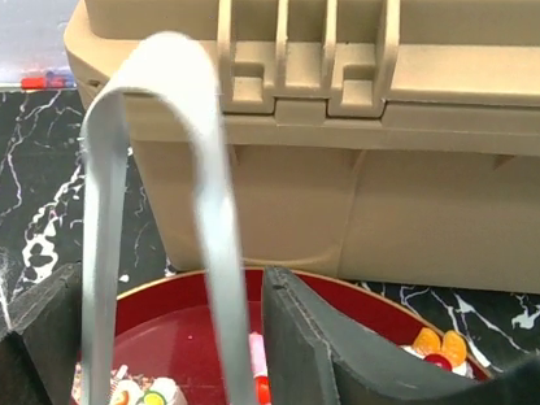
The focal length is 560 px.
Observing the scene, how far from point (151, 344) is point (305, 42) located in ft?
0.678

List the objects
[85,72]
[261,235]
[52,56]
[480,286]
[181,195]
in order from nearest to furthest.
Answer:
1. [85,72]
2. [181,195]
3. [261,235]
4. [480,286]
5. [52,56]

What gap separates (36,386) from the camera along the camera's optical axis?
0.320 feet

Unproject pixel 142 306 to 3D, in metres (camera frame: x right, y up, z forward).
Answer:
(-0.077, -0.063, 0.331)

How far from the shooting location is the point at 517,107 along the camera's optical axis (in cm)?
20.5

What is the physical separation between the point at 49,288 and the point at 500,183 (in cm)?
21.6

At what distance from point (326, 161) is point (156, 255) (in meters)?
0.162

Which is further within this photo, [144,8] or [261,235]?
[261,235]

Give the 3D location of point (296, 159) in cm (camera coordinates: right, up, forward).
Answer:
(1.1, 2.0, 25.8)

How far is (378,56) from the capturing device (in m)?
0.197

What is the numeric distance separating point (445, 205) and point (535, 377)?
256mm

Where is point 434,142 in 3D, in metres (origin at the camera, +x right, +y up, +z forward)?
(0.060, 0.022, 0.220)

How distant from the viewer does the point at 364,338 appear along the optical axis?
9.4cm

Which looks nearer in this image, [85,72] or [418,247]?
[85,72]

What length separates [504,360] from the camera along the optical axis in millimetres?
338

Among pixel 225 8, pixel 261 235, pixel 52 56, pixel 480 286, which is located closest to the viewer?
pixel 225 8

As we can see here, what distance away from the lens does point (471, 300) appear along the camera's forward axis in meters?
0.360

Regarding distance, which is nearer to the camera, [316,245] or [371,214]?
[371,214]

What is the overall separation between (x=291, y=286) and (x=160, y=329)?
0.230 meters

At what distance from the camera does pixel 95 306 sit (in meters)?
0.128

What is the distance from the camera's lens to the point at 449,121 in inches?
8.28

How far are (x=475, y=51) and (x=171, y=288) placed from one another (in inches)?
8.27

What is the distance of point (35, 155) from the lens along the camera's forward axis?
43.2cm
